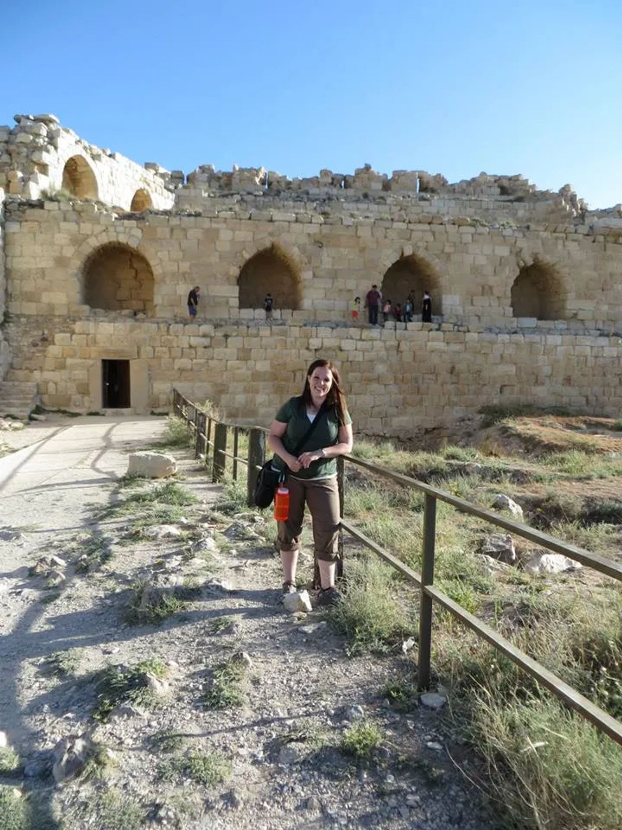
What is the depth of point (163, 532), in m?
5.566
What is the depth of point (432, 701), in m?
2.920
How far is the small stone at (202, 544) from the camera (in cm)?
519.5
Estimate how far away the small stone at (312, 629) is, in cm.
376.8
